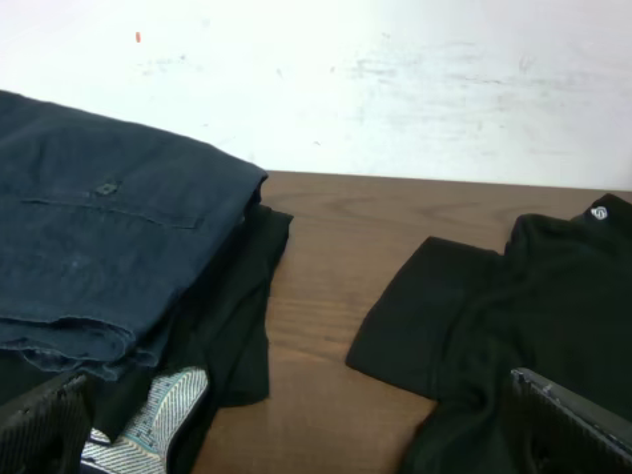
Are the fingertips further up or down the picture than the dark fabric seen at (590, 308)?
Down.
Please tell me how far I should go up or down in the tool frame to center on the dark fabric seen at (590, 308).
14.7 centimetres down.
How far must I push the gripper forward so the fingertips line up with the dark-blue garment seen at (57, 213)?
18.1 centimetres.
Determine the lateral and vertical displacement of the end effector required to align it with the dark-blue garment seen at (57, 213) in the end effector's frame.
15.2 centimetres left; 3.2 centimetres down.
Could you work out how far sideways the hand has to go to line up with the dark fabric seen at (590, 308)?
25.8 centimetres right.
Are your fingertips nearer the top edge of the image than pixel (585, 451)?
Yes.
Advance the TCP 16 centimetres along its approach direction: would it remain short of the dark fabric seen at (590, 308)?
Yes.
